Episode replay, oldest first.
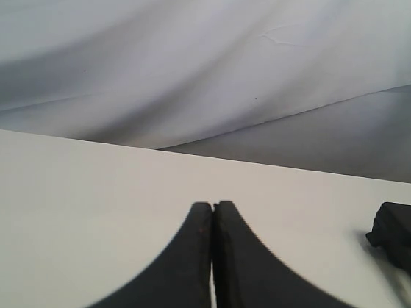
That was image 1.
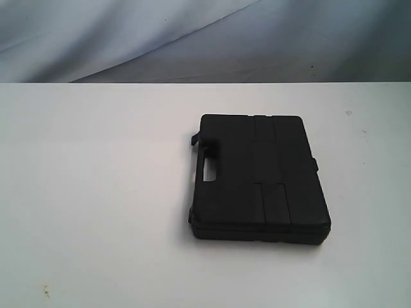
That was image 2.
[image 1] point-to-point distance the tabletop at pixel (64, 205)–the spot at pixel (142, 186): 12.1 cm
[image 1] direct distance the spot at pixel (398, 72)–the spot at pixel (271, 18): 35.5 cm
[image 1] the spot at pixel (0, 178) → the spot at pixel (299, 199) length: 46.8 cm
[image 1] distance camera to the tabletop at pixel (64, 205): 50.3 cm
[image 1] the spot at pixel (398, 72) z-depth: 91.0 cm
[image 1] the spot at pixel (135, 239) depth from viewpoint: 46.0 cm
